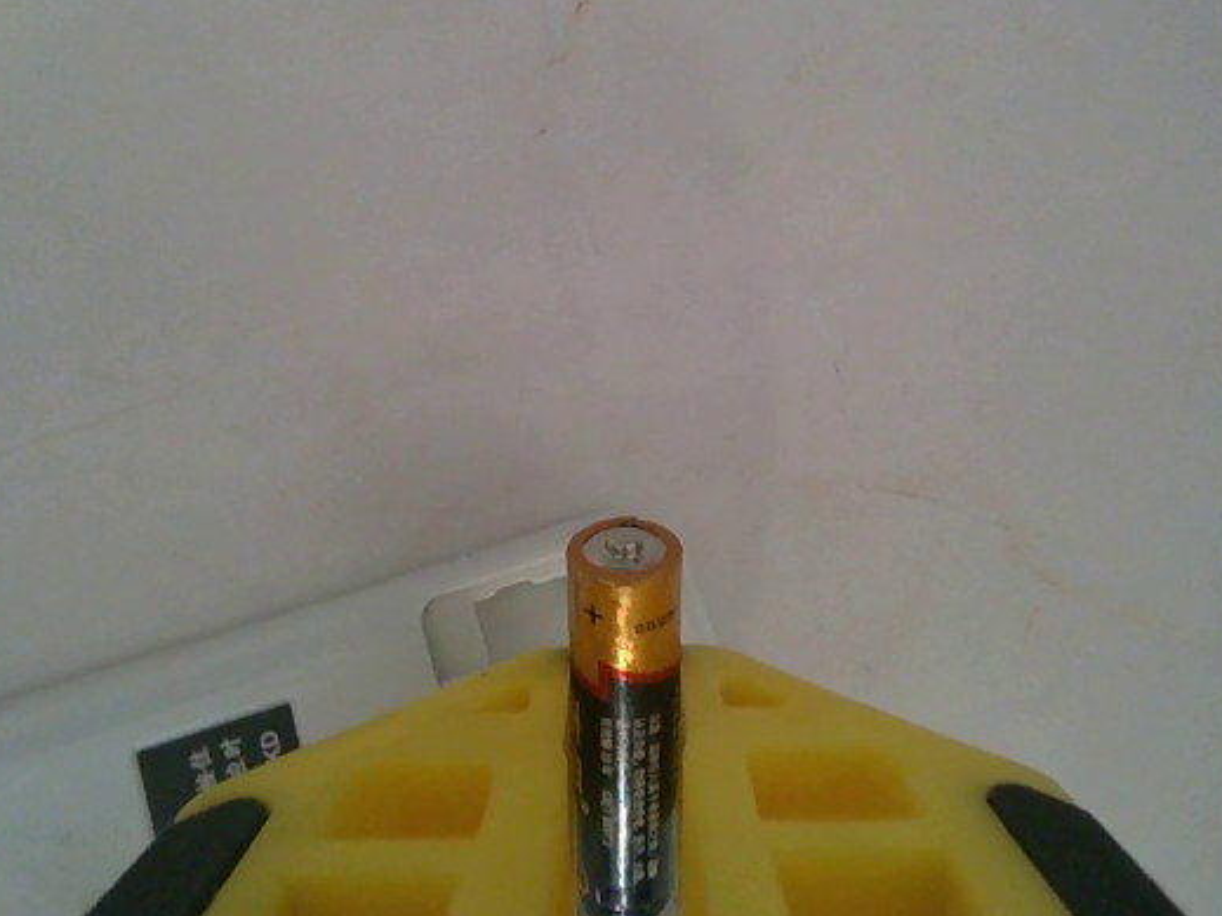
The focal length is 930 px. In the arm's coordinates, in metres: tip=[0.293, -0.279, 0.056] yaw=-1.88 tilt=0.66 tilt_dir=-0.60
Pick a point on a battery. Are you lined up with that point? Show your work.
Battery: at (622, 559)
Where the gripper would land if it went straight down: (626, 696)
Error right in the image ≈ -0.004 m
Error up in the image ≈ 0.015 m
Image right, in the arm's axes = (cos(yaw), sin(yaw)) = (cos(-1.88), sin(-1.88)) = (-0.304, -0.953)
Image up, in the arm's axes = (-sin(yaw), cos(yaw)) = (0.953, -0.304)
Move = error right × image right + error up × image up = -0.004 × (-0.304, -0.953) + 0.015 × (0.953, -0.304) = (0.016, -0.001) m
New position = tip + move = (0.293, -0.279) + (0.016, -0.001) = (0.309, -0.280) m
Distance to move = √(0.016² + (-0.001)²) = 0.016 m
Lined up (within 0.02 m)? 0.016 < 0.02, so yes
